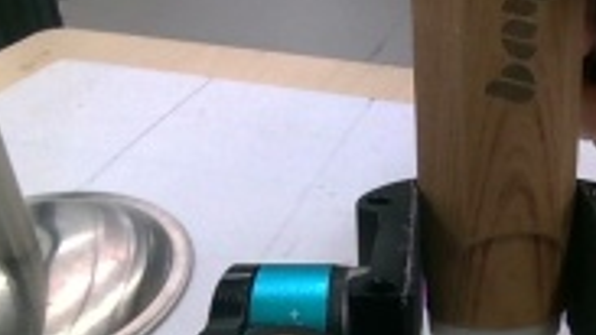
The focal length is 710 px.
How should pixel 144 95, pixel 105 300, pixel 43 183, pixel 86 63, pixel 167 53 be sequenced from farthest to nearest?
pixel 167 53 > pixel 86 63 > pixel 144 95 > pixel 43 183 > pixel 105 300

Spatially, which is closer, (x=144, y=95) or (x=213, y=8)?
(x=144, y=95)

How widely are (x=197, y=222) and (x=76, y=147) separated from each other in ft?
0.39

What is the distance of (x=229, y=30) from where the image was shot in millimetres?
2553

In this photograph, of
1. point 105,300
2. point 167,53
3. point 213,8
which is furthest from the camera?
point 213,8

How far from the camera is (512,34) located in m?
0.08

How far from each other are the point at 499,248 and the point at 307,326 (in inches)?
0.95

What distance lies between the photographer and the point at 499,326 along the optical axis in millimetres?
82

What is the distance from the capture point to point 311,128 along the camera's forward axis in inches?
18.80

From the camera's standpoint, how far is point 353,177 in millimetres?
421

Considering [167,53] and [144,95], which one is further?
[167,53]

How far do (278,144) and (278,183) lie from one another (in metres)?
0.04

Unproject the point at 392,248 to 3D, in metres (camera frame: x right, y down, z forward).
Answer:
(0.010, 0.009, 0.076)

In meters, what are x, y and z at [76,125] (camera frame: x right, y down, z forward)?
(-0.140, -0.026, 0.495)

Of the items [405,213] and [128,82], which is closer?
[405,213]

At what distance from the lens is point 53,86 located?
551mm

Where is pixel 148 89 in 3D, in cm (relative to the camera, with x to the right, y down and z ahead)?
(-10.4, -5.5, 54.1)

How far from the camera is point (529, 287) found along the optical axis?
0.265ft

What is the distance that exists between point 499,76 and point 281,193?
33.5 cm

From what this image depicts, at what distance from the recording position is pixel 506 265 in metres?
0.08

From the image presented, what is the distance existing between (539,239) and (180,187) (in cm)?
35.5

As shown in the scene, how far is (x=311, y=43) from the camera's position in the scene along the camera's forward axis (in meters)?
2.43

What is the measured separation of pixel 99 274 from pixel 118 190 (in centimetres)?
8.5
